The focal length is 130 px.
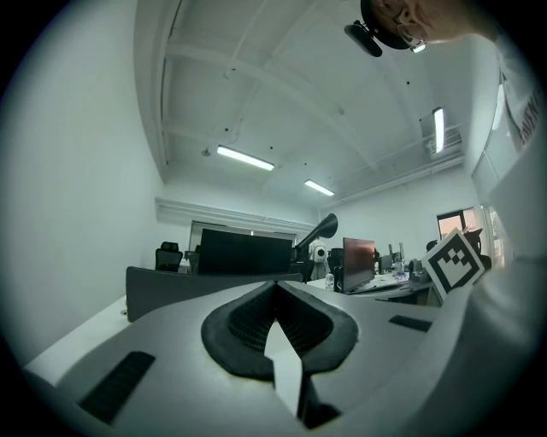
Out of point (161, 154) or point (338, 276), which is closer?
point (338, 276)

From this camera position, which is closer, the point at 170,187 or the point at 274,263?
the point at 274,263

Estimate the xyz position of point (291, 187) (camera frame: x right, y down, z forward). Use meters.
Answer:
(0.564, -1.066, 4.390)

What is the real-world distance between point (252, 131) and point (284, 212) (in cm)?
262.0

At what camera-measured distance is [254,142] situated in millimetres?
2722

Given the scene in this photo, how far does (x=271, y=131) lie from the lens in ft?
8.052

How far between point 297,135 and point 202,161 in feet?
8.574

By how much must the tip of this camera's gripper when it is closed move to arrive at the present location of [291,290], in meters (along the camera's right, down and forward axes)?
(0.004, 0.002, -0.021)

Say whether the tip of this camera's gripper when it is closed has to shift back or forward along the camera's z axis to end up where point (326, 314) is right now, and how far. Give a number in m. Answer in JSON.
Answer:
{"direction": "back", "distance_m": 0.053}

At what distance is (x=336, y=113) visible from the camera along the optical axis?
1.910 meters

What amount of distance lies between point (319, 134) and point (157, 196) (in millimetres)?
3936

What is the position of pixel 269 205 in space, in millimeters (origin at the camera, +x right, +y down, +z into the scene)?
(-163, -402, 4060)

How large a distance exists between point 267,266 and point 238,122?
9.100ft

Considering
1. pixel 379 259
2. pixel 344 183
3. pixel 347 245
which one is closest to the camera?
pixel 347 245

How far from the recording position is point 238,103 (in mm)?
1855

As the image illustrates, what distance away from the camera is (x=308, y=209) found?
191.50 inches

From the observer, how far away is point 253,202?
3.808 metres

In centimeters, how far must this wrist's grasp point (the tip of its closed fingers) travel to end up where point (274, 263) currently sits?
75.7

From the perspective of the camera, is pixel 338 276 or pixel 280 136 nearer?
pixel 338 276

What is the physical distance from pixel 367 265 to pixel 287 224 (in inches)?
127.41

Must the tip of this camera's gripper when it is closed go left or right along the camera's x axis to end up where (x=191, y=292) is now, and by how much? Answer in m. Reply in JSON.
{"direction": "left", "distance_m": 0.328}

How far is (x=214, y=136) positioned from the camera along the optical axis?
2.363 m

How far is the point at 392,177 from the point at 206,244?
4638 mm

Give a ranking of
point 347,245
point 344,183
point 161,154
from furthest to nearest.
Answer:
point 344,183
point 161,154
point 347,245

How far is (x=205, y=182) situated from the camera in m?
3.239

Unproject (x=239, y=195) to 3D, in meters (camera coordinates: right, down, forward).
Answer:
(-1.022, -0.669, 3.654)

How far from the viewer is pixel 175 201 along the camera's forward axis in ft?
8.730
